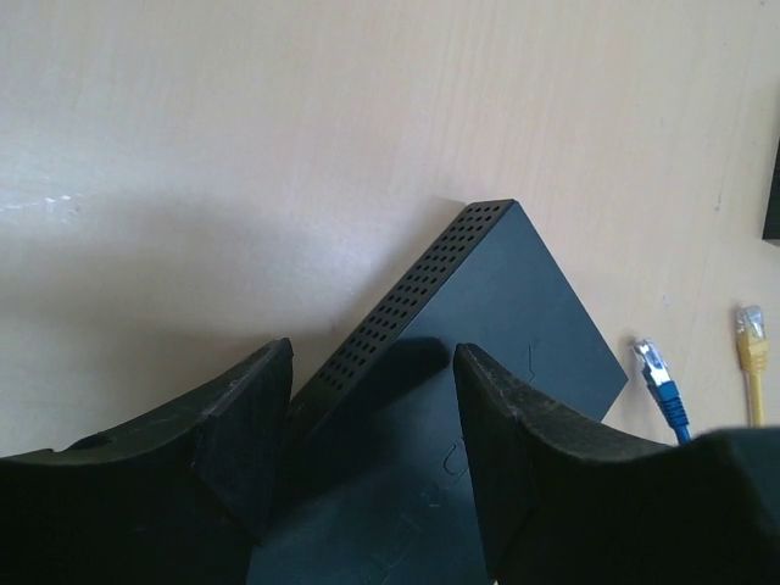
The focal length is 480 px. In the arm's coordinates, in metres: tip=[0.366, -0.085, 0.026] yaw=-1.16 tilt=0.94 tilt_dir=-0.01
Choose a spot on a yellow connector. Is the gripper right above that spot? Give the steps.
Yellow connector: at (751, 338)
Going straight down, the gripper lands at: (374, 351)
Error right in the picture ≈ 0.271 m
Error up in the picture ≈ -0.019 m (measured in the arm's xy plane; from this camera angle, the point appears above the landing spot)
Picture right, in the arm's axes = (cos(yaw), sin(yaw)) = (cos(-1.16), sin(-1.16)) = (0.399, -0.917)
Picture up, in the arm's axes = (-sin(yaw), cos(yaw)) = (0.917, 0.399)
Move = error right · picture right + error up · picture up = 0.271 · (0.399, -0.917) + (-0.019) · (0.917, 0.399) = (0.091, -0.256) m
Goal = tip + move = (0.366, -0.085) + (0.091, -0.256) = (0.457, -0.341) m
Distance to move = √(0.091² + (-0.256)²) = 0.272 m
Lined up (within 0.02 m)? 0.272 ≥ 0.02, so no
